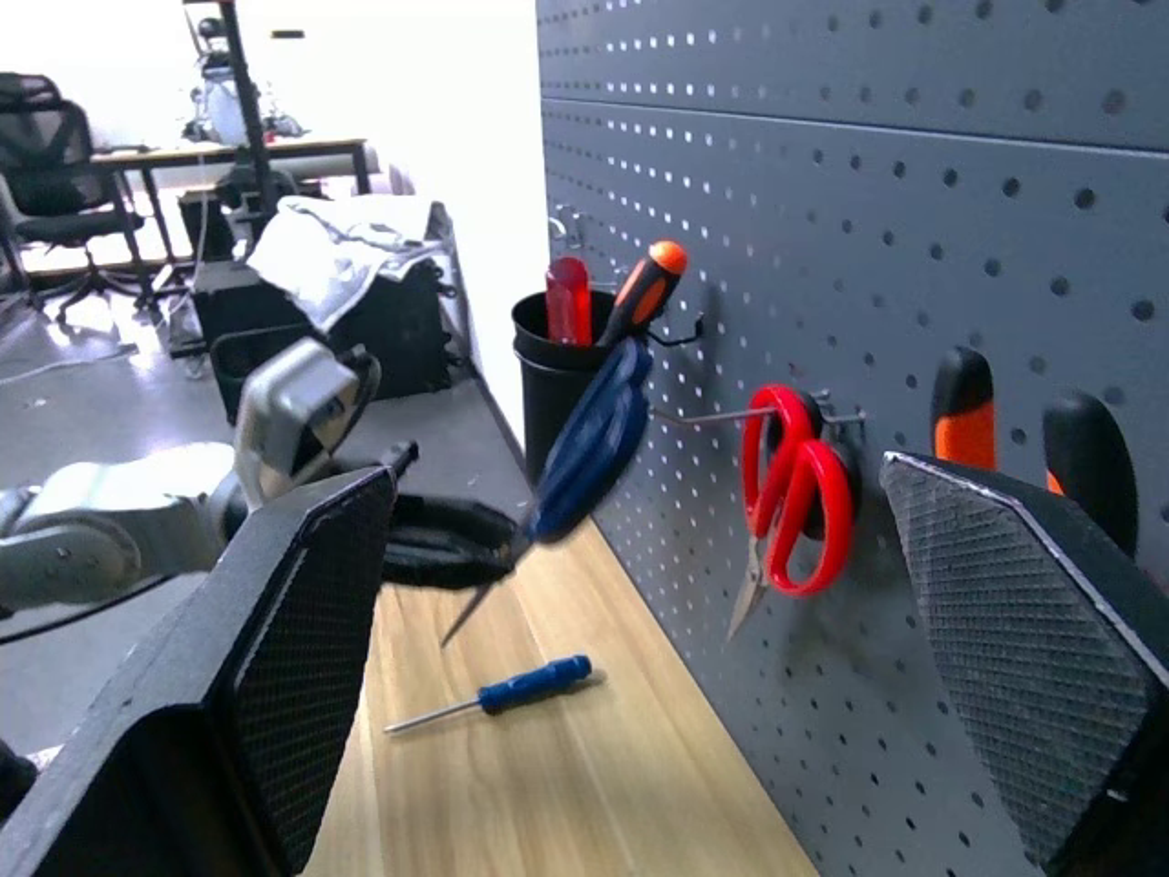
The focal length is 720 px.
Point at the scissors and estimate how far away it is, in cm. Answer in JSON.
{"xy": [590, 455], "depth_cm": 35.9}
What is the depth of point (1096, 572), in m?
0.07
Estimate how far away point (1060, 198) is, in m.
0.20
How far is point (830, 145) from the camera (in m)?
0.28
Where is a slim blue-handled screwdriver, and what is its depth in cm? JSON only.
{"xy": [554, 676], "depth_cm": 52.6}
